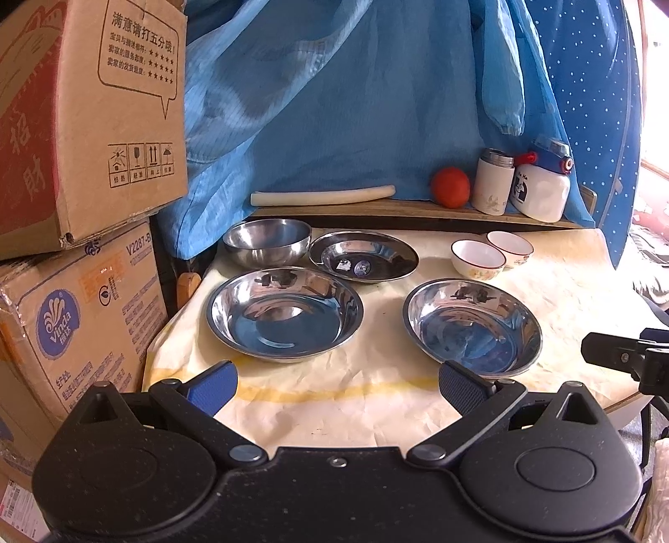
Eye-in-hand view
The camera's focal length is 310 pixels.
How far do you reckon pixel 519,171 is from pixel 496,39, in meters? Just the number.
0.251

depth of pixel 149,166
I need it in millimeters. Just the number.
192

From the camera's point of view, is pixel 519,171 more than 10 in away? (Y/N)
Y

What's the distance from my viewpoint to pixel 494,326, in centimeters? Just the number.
33.8

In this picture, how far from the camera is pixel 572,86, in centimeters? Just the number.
41.3

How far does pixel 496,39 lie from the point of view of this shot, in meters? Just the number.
0.308

